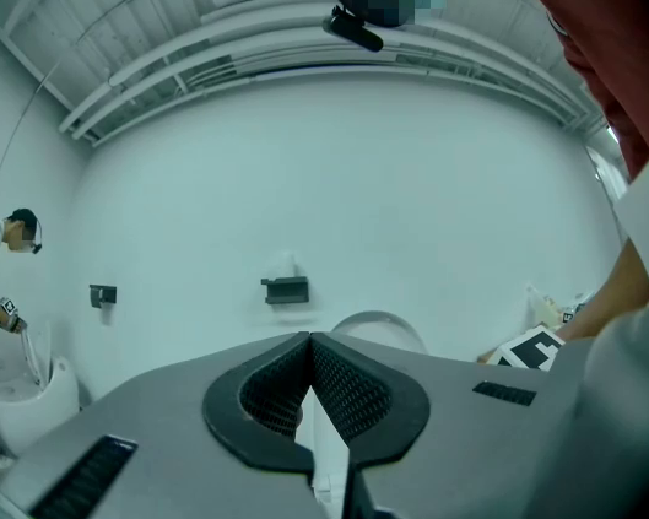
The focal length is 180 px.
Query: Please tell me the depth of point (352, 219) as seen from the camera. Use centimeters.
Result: Maybe 79 cm.
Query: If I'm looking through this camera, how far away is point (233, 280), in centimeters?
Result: I'd estimate 73 cm.
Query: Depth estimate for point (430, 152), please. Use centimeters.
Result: Close to 88 cm.
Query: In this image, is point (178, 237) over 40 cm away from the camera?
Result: yes
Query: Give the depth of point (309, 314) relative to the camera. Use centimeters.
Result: Roughly 71 cm.
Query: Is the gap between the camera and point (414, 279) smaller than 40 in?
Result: yes
